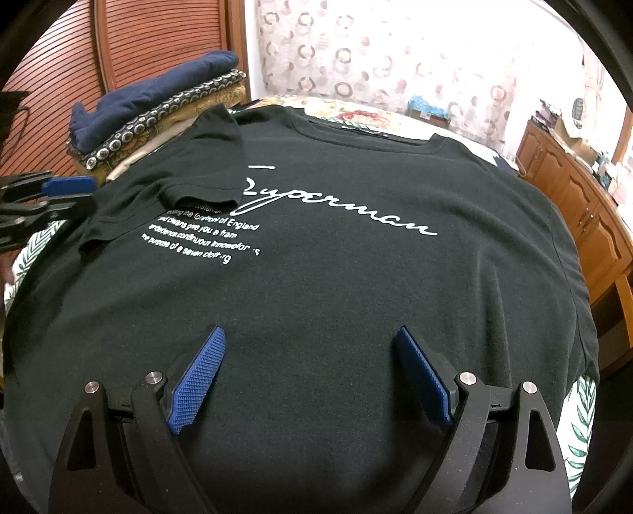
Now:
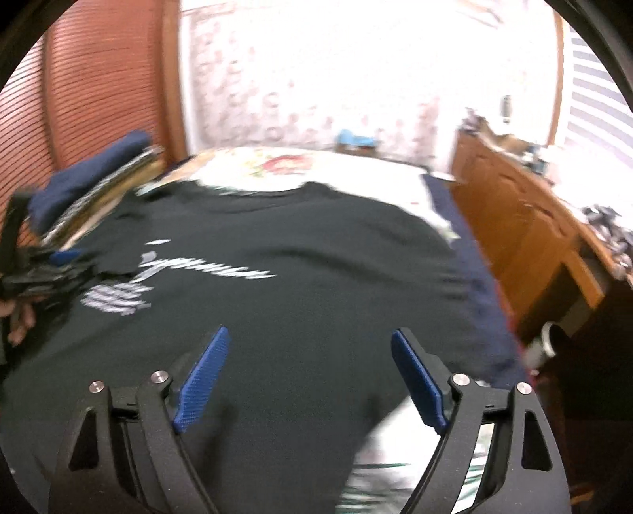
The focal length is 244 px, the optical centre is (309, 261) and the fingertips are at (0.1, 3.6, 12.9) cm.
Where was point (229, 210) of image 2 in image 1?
[354, 145]
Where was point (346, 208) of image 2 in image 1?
[490, 173]
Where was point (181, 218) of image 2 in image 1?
[290, 145]
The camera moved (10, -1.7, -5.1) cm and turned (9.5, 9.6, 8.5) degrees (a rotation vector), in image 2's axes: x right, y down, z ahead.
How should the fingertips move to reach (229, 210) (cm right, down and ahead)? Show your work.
Match in image 1: (354, 145)
Lens distortion: too large to triangulate
Estimated depth ≈ 30.4 cm
Right of the camera ≈ -10.5 cm
Down from the camera ≈ -6.8 cm
From the fingertips = (right, down, depth) − fingertips = (-10.5, -6.8, 30.4) − (0.1, 3.6, 12.9) = (-10.6, -10.4, 17.5) cm
Between the fingers? no
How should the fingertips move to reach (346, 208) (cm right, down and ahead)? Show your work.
Match in image 1: (490, 173)
Lens distortion: too large to triangulate
Estimated depth ≈ 30.1 cm
Right of the camera ≈ 4.7 cm
Down from the camera ≈ -6.8 cm
From the fingertips = (right, down, depth) − fingertips = (4.7, -6.8, 30.1) − (0.1, 3.6, 12.9) = (4.6, -10.4, 17.2) cm
Between the fingers? no
